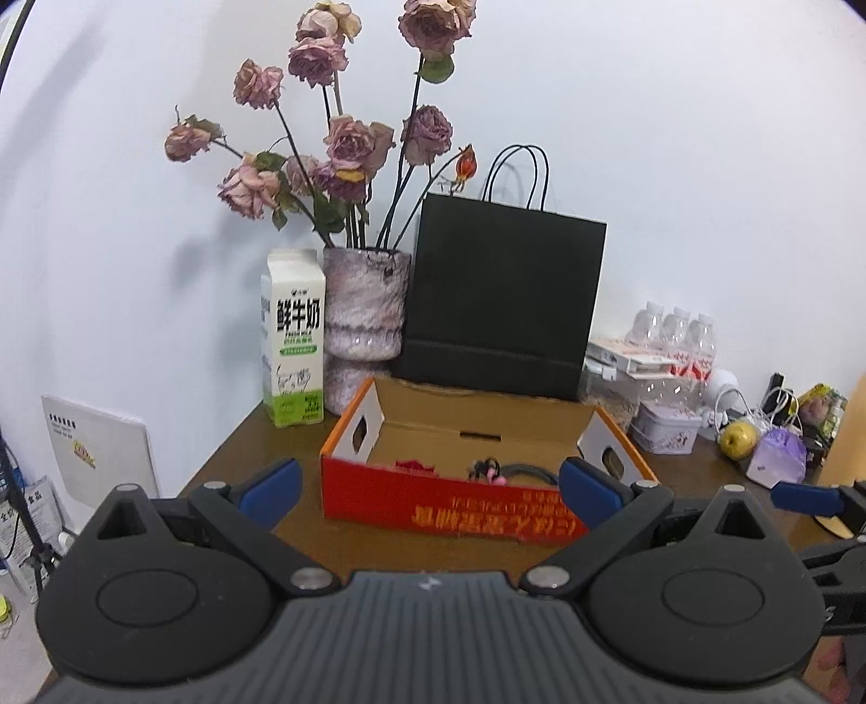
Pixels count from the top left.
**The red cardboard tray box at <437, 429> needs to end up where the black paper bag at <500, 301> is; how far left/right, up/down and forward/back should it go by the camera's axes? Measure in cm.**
Right 8.4 cm, up 17.5 cm and back 3.5 cm.

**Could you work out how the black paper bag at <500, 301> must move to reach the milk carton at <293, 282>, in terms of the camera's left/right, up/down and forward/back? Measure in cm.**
Left 26.3 cm, up 1.8 cm and back 5.9 cm.

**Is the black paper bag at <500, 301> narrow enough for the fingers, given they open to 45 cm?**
Yes.

